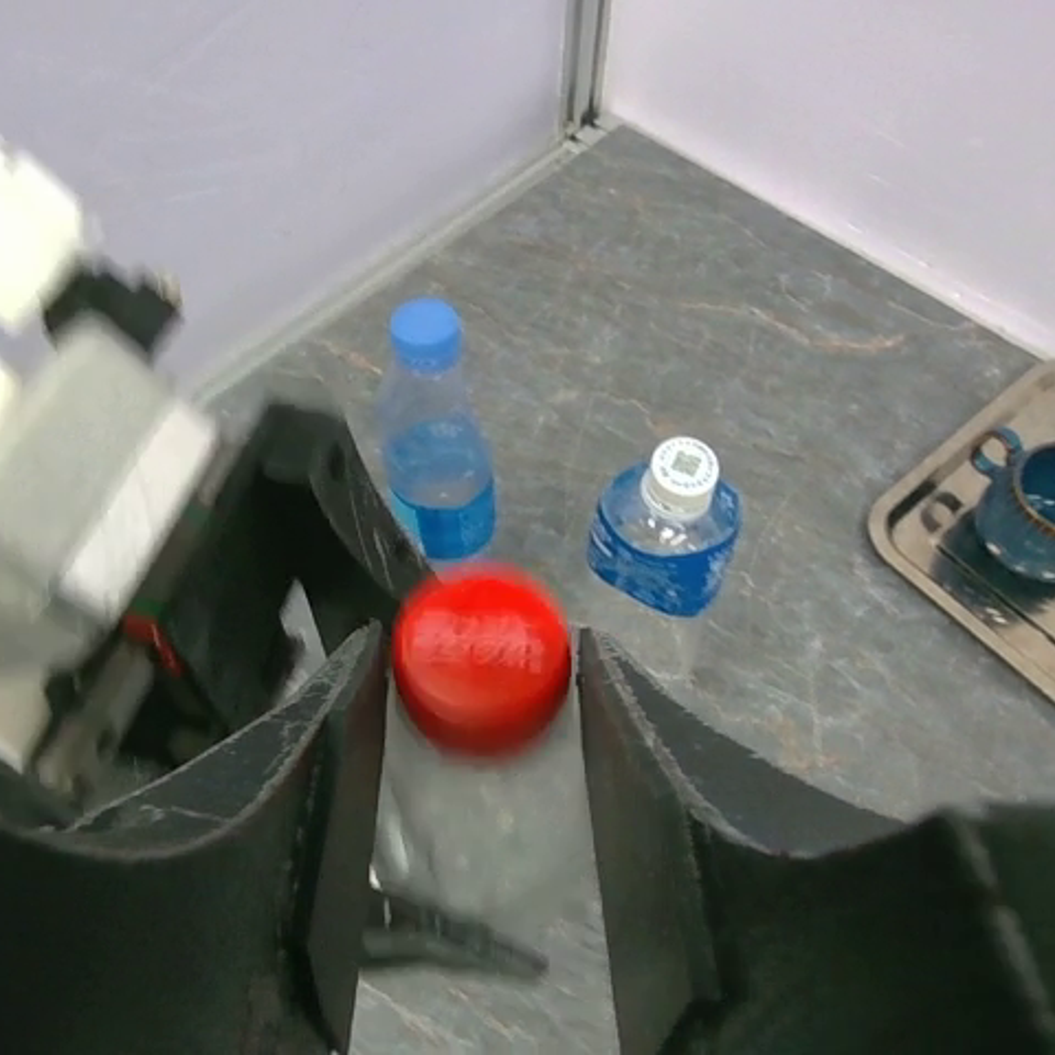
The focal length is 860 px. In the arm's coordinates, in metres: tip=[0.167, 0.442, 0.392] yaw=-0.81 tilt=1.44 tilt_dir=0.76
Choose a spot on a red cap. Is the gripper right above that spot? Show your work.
Red cap: pixel (480, 636)
Spot straight below the gripper: (481, 649)
Error right in the picture ≈ 0.000 m
Error up in the picture ≈ -0.003 m
Picture right, in the arm's axes = (cos(yaw), sin(yaw)) = (cos(-0.81), sin(-0.81)) = (0.689, -0.724)
Picture up, in the arm's axes = (-sin(yaw), cos(yaw)) = (0.724, 0.689)
Move = error right × picture right + error up × picture up = 0.000 × (0.689, -0.724) + (-0.003) × (0.724, 0.689) = (-0.002, -0.002) m
Goal = tip + move = (0.167, 0.442) + (-0.002, -0.002) = (0.165, 0.440) m
Distance to move = √((-0.002)² + (-0.002)²) = 0.003 m
Lined up (within 0.02 m)? 0.003 < 0.02, so yes
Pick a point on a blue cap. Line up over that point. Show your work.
Blue cap: pixel (425, 328)
Spot straight below the gripper: (481, 649)
Error right in the picture ≈ -0.031 m
Error up in the picture ≈ 0.230 m
Picture right, in the arm's axes = (cos(yaw), sin(yaw)) = (cos(-0.81), sin(-0.81)) = (0.689, -0.724)
Picture up, in the arm's axes = (-sin(yaw), cos(yaw)) = (0.724, 0.689)
Move = error right × picture right + error up × picture up = -0.031 × (0.689, -0.724) + 0.230 × (0.724, 0.689) = (0.145, 0.181) m
Goal = tip + move = (0.167, 0.442) + (0.145, 0.181) = (0.312, 0.623) m
Distance to move = √(0.145² + 0.181²) = 0.232 m
Lined up already (within 0.02 m)? 0.232 ≥ 0.02, so no
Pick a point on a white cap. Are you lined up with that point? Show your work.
White cap: pixel (680, 482)
Spot straight below the gripper: (481, 649)
Error right in the picture ≈ 0.080 m
Error up in the picture ≈ 0.153 m
Picture right, in the arm's axes = (cos(yaw), sin(yaw)) = (cos(-0.81), sin(-0.81)) = (0.689, -0.724)
Picture up, in the arm's axes = (-sin(yaw), cos(yaw)) = (0.724, 0.689)
Move = error right × picture right + error up × picture up = 0.080 × (0.689, -0.724) + 0.153 × (0.724, 0.689) = (0.166, 0.047) m
Goal = tip + move = (0.167, 0.442) + (0.166, 0.047) = (0.333, 0.489) m
Distance to move = √(0.166² + 0.047²) = 0.173 m
Lined up (within 0.02 m)? 0.173 ≥ 0.02, so no
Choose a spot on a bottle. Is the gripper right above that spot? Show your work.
Bottle: pixel (431, 434)
Spot straight below the gripper: (481, 649)
Error right in the picture ≈ -0.033 m
Error up in the picture ≈ 0.218 m
Picture right, in the arm's axes = (cos(yaw), sin(yaw)) = (cos(-0.81), sin(-0.81)) = (0.689, -0.724)
Picture up, in the arm's axes = (-sin(yaw), cos(yaw)) = (0.724, 0.689)
Move = error right × picture right + error up × picture up = -0.033 × (0.689, -0.724) + 0.218 × (0.724, 0.689) = (0.135, 0.174) m
Goal = tip + move = (0.167, 0.442) + (0.135, 0.174) = (0.302, 0.616) m
Distance to move = √(0.135² + 0.174²) = 0.220 m
Lined up (within 0.02 m)? 0.220 ≥ 0.02, so no
